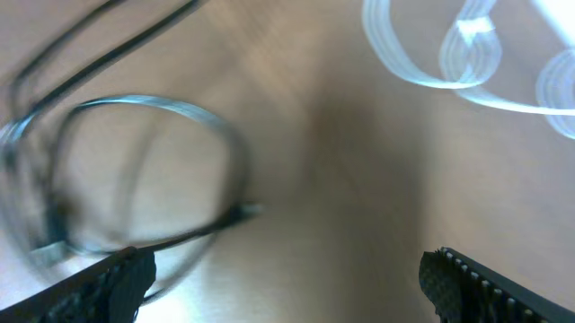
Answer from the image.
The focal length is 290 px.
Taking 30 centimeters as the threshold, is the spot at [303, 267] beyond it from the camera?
no

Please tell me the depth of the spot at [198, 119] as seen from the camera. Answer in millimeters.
Looks like 216 millimeters.

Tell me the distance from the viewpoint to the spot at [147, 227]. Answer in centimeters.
Estimated at 19.1 centimeters.

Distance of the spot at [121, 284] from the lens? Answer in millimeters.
Roughly 76 millimeters from the viewpoint.

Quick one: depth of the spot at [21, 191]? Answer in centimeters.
Estimated at 17.8 centimeters.

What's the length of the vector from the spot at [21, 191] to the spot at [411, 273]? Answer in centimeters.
The distance is about 27.7 centimeters.

